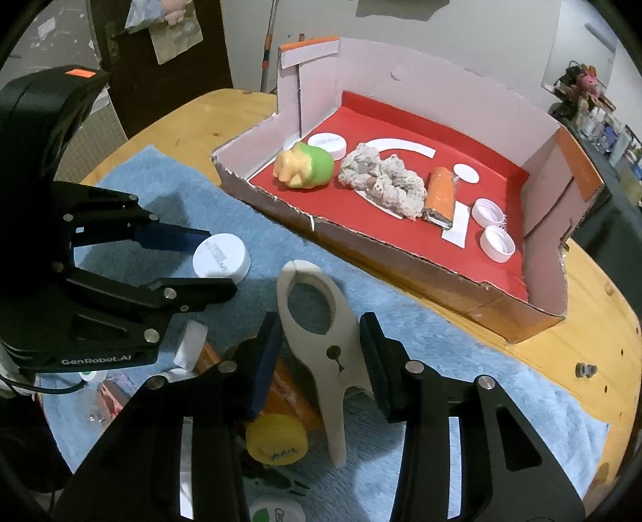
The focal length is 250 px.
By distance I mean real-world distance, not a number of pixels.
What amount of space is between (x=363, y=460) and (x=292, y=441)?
47mm

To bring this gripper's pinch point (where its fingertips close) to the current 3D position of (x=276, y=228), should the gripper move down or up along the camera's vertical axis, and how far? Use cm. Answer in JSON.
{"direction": "up", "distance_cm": 5.6}

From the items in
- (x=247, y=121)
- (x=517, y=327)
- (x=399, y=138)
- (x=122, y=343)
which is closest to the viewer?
(x=122, y=343)

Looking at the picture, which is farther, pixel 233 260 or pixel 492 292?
pixel 233 260

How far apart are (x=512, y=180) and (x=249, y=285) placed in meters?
0.303

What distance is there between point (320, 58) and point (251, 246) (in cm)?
21.6

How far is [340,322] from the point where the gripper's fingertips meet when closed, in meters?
0.015

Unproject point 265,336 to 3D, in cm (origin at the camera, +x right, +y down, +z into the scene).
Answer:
(-2.2, 3.3, 9.7)

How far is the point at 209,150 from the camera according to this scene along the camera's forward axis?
0.262 m

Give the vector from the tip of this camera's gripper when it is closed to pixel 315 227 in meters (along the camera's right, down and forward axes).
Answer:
(-0.003, -0.054, 0.016)

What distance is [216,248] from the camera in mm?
154

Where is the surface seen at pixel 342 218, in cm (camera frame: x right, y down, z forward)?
(1.7, -2.8, 18.3)

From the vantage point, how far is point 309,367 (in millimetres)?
106

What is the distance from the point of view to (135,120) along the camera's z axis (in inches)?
36.01

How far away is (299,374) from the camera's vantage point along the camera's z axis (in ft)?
0.415

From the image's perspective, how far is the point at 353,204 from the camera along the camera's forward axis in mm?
191

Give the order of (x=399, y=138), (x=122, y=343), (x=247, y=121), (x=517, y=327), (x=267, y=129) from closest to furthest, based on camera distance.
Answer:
1. (x=122, y=343)
2. (x=517, y=327)
3. (x=267, y=129)
4. (x=399, y=138)
5. (x=247, y=121)

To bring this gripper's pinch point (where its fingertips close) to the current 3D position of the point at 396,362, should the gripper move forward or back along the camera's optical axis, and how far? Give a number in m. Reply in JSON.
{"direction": "back", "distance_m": 0.051}

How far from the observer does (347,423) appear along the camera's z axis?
4.45 inches

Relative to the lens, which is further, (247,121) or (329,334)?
(247,121)

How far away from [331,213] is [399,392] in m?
0.142

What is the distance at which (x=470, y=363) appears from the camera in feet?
0.387

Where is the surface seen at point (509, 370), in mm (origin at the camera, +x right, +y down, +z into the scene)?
(120, 72, 109)

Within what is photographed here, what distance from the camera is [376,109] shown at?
261 mm

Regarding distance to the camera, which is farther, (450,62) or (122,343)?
(450,62)

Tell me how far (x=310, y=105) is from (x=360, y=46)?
0.098 metres

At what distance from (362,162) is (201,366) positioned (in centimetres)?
18.2
